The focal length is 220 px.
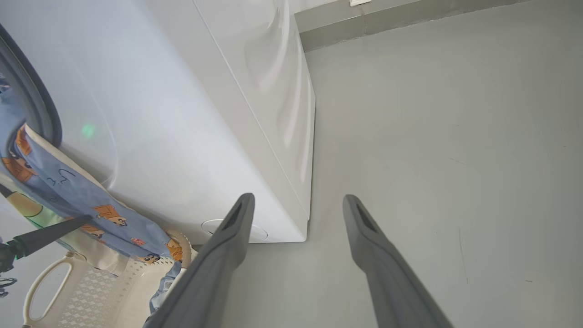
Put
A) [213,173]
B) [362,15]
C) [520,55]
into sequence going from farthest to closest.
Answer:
[362,15], [520,55], [213,173]

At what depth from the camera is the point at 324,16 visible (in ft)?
2.625

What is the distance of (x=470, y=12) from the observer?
2.214 ft

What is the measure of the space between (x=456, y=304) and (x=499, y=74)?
507 millimetres

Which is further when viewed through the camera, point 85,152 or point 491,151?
point 491,151

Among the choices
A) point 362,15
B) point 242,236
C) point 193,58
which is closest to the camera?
point 242,236

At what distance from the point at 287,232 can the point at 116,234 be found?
0.811 feet

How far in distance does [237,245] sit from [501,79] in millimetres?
657

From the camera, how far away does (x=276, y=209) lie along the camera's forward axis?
28.2 centimetres

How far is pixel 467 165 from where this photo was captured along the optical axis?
0.382 metres

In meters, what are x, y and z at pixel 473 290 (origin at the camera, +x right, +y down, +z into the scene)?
(0.229, 0.158, 0.277)

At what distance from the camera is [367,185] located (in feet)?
1.382

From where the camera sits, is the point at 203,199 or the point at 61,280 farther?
the point at 61,280

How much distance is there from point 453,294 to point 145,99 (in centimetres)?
39.7

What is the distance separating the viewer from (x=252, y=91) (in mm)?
231

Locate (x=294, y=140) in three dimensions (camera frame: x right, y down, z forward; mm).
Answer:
(6, -41, 369)

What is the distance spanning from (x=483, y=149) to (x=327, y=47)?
2.047ft

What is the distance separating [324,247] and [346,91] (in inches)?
16.75

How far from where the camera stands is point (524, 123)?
0.393 m

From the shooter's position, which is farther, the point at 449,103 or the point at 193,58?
the point at 449,103

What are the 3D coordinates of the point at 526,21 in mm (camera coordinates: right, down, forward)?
(642, -397, 574)

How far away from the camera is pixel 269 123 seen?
265 millimetres

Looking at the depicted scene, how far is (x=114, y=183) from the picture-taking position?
27.0 centimetres
